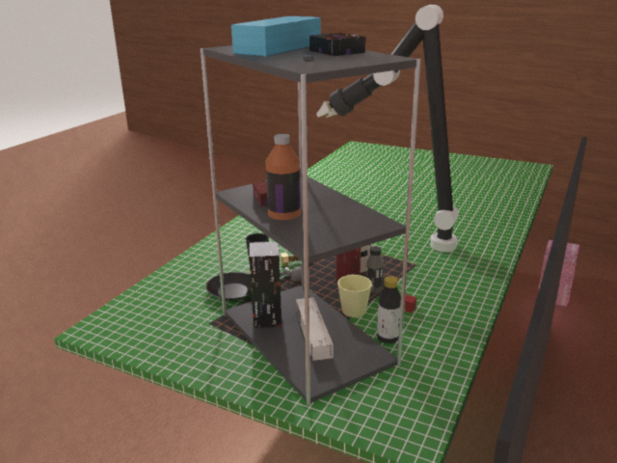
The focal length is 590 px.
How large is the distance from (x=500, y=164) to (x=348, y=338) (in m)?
1.462

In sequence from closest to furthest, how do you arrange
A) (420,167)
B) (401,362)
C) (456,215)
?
1. (401,362)
2. (456,215)
3. (420,167)

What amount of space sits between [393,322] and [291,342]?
0.774 ft

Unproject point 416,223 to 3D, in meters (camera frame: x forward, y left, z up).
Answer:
(1.964, -0.361, 0.027)

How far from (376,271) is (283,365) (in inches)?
15.71

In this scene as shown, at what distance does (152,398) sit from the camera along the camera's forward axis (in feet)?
7.682

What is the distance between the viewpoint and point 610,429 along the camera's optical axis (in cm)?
217.9

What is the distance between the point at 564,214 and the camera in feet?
5.557

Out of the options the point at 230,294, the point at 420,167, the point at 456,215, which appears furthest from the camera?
the point at 420,167

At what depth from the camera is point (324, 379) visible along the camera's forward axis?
1217 millimetres

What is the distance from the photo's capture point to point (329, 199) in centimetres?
128.2

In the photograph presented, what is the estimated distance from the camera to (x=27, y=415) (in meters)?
2.259

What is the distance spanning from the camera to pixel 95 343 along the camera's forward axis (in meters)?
1.360

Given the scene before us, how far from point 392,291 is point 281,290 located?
0.372m

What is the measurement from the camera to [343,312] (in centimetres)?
146.5

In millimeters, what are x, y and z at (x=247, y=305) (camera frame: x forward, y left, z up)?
(1482, 155, -187)

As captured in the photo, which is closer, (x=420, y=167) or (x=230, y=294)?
(x=230, y=294)

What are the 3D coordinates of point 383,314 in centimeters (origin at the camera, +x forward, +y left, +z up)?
(132.6, -16.8, -18.8)

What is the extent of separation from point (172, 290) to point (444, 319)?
71.8 centimetres

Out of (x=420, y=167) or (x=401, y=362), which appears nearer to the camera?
(x=401, y=362)

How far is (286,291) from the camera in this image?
1541 millimetres

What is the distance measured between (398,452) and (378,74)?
1032mm
